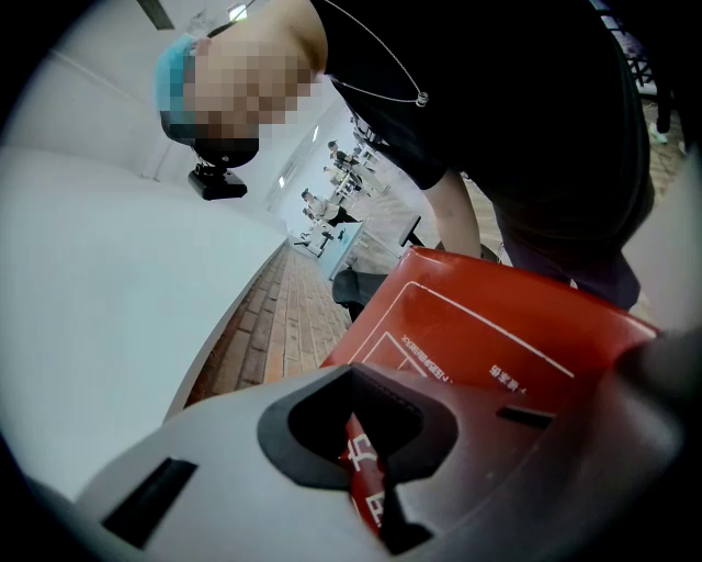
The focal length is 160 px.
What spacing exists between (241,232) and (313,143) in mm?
3427

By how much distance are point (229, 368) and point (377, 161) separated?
181.63 inches

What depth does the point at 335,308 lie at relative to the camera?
1.19 meters

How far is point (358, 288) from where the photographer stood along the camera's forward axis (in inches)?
42.64

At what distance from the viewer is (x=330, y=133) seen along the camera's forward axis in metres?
2.95

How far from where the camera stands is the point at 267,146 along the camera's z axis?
92.60 inches

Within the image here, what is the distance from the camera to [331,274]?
2067mm

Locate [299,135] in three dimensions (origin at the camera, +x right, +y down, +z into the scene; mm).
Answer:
(-930, -2820, 2431)

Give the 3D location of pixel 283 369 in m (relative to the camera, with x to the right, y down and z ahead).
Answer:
(-0.192, 0.254, 0.431)

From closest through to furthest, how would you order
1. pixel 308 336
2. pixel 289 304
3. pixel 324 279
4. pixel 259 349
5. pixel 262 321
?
1. pixel 259 349
2. pixel 262 321
3. pixel 308 336
4. pixel 289 304
5. pixel 324 279

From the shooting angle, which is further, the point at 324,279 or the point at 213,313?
the point at 324,279

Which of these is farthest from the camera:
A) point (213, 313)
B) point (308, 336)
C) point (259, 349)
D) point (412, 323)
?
point (308, 336)

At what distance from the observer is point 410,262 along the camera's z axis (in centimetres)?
13.5

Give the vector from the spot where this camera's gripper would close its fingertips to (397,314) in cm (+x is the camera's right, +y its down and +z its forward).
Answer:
(2.9, -3.0, 1.0)

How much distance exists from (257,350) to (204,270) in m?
0.28

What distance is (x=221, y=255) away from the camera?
0.53 m

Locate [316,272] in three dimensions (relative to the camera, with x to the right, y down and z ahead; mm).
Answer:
(-399, -128, 1991)

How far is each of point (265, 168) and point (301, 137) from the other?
896 mm

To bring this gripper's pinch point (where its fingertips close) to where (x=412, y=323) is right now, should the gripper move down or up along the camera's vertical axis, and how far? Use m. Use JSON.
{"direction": "up", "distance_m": 0.026}

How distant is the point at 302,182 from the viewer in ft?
11.33

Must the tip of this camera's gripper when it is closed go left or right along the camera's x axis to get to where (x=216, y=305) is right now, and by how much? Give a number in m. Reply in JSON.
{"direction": "left", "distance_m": 0.297}

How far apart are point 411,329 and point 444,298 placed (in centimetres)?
3.0

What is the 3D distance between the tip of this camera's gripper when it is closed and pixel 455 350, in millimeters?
63

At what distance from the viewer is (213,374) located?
0.911ft

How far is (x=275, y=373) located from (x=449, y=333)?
46.8 cm

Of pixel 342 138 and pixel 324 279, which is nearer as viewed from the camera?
pixel 324 279

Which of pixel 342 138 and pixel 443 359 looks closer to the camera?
pixel 443 359
